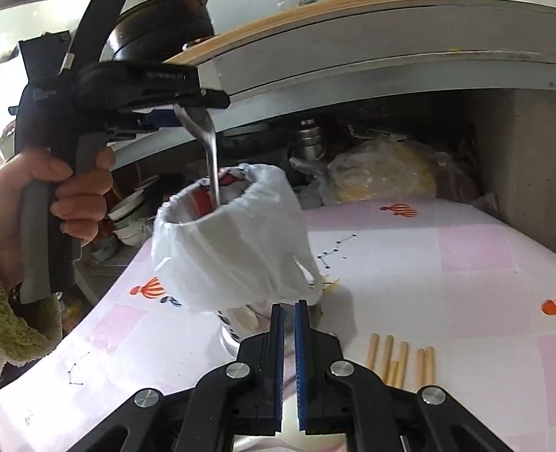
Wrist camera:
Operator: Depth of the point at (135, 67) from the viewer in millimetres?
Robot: roughly 147 mm
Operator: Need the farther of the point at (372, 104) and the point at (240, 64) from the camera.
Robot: the point at (372, 104)
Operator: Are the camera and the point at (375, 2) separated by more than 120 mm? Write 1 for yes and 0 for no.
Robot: 1
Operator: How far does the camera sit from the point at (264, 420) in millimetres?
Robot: roughly 66 mm
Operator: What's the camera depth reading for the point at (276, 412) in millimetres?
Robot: roughly 68 mm
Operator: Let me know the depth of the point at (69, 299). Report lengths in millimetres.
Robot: roughly 1010 mm
